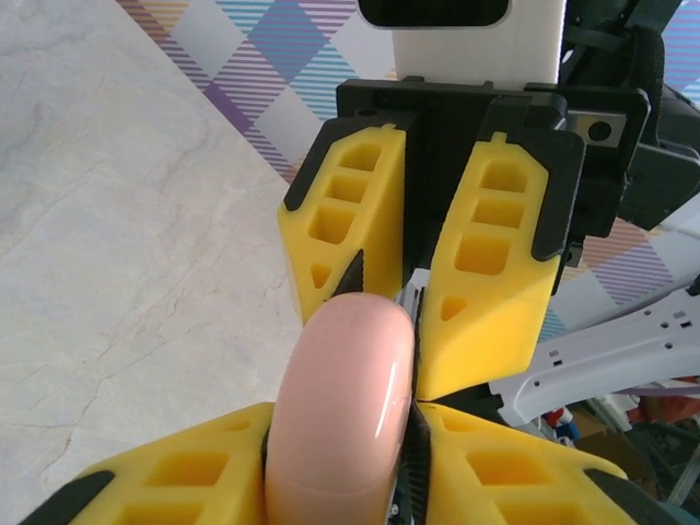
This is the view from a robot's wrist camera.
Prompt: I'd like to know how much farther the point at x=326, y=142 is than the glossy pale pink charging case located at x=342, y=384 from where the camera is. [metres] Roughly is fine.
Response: 0.06

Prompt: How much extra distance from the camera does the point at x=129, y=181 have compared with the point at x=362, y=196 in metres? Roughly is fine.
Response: 0.31

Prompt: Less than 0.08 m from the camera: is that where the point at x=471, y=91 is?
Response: nope

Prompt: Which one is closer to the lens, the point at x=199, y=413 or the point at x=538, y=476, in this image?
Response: point at x=538, y=476

